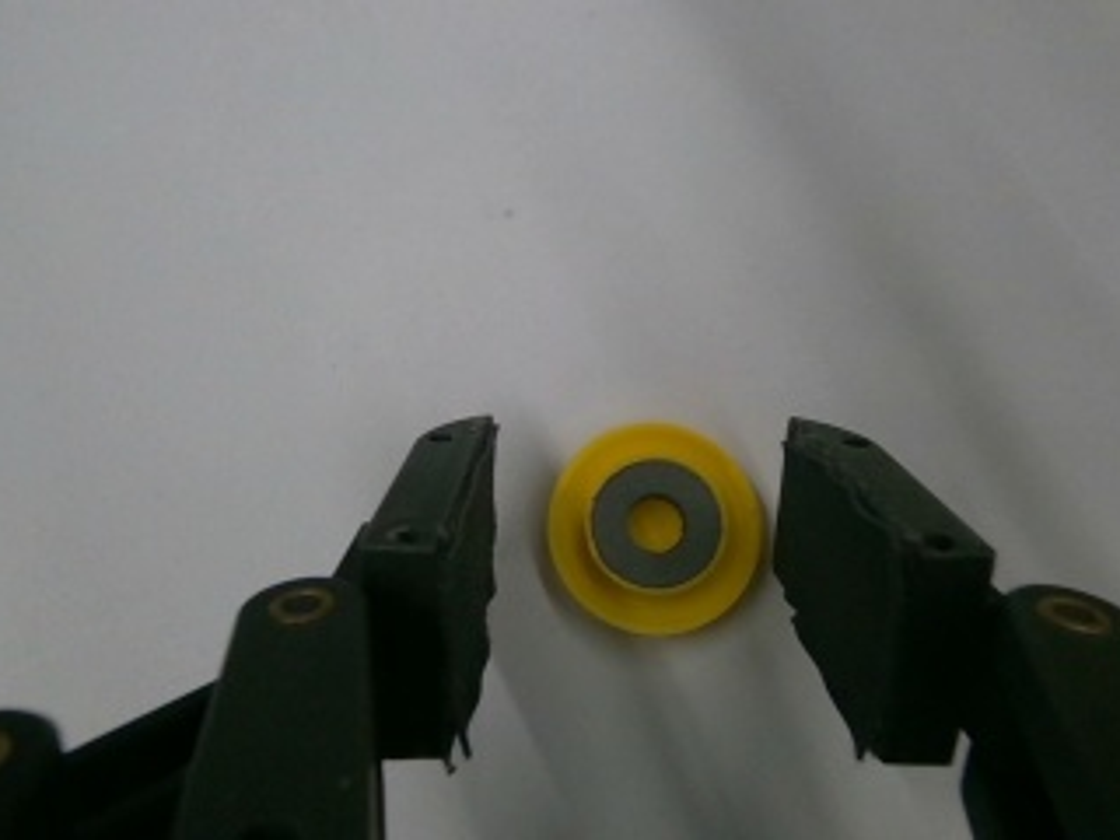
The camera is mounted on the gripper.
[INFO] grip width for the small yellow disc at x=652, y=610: 2.9 centimetres
